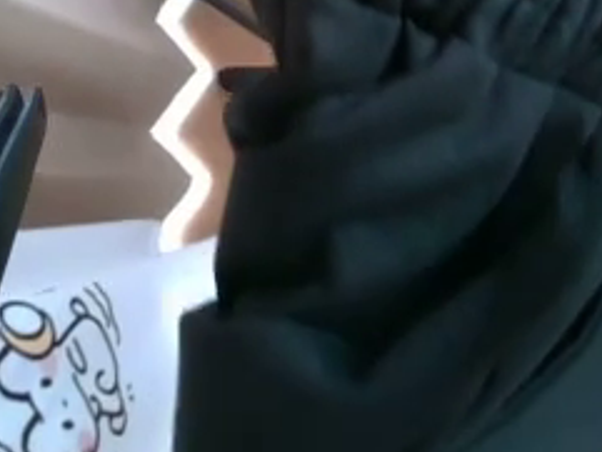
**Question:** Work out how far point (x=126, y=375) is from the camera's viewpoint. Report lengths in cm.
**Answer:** 71.8 cm.

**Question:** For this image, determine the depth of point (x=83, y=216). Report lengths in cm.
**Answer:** Looks like 109.8 cm.

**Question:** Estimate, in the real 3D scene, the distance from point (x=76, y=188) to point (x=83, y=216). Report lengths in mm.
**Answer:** Estimated: 39 mm.

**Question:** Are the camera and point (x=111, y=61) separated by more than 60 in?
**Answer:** No.

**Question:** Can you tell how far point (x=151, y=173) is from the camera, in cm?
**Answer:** The camera is 130.0 cm from point (x=151, y=173).

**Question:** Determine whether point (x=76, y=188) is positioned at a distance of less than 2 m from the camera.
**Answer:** Yes.

